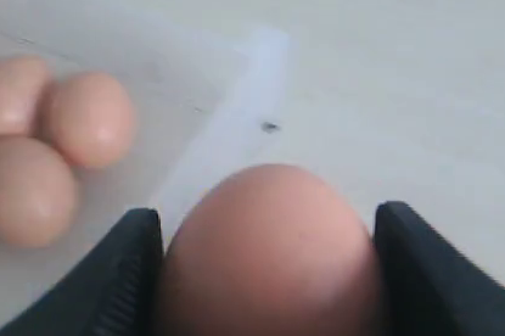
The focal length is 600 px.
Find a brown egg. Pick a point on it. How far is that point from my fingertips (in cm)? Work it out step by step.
Where the fingertips would meet: at (266, 251), depth: about 12.0 cm
Brown egg: at (273, 301), depth: about 9.0 cm
Ahead = object depth - fingertip depth = 9.0 - 12.0 = -3.0 cm
Right of the fingertips: about 0.1 cm
Down from the fingertips: about -0.1 cm
Distance = sqrt(ahead^2 + right^2 + down^2) = sqrt((-3.0)^2 + 0.1^2 + (-0.1)^2) = 3.0 cm
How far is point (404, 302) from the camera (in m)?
0.098
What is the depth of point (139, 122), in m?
0.348
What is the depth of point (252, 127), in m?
0.344
